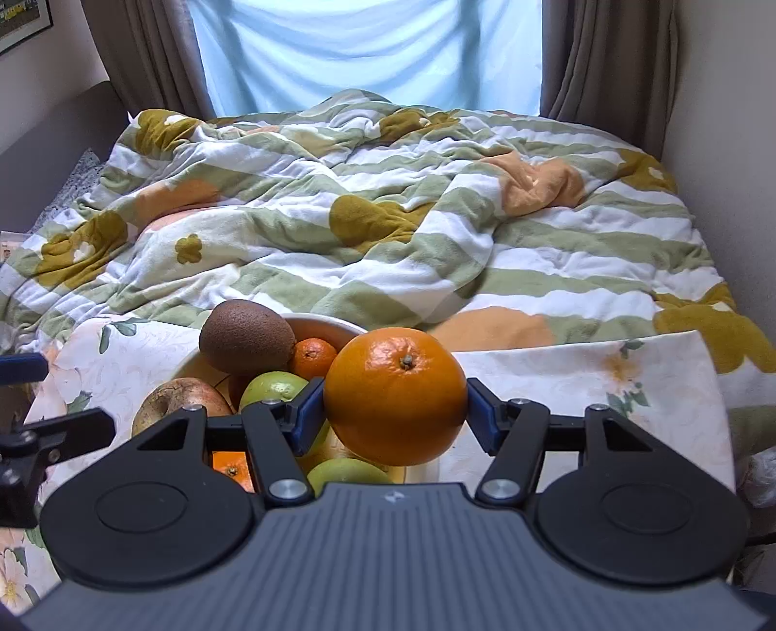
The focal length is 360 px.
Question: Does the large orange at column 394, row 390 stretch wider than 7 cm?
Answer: No

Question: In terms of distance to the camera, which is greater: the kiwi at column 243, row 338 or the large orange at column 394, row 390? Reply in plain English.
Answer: I'd go with the kiwi.

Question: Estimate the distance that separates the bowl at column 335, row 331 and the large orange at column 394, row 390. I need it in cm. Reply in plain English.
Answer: ~13.0 cm

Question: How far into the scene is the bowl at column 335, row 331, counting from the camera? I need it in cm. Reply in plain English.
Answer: About 23.5 cm from the camera.

